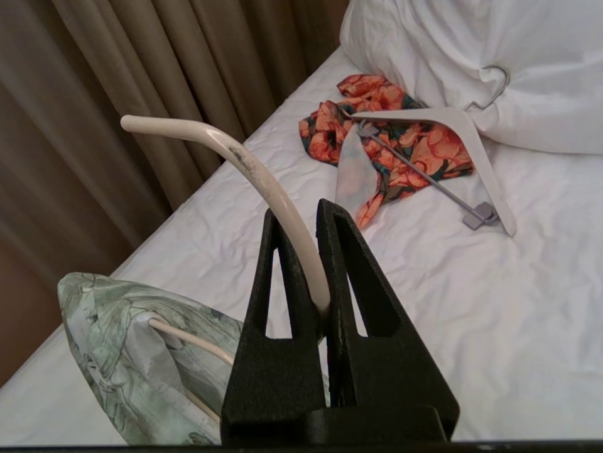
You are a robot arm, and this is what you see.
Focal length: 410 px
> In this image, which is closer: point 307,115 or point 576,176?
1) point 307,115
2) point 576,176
2) point 576,176
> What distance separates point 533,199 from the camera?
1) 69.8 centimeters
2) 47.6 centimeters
1) 69.8 centimeters
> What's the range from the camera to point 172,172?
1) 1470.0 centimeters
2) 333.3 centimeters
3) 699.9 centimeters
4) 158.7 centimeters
4) 158.7 centimeters
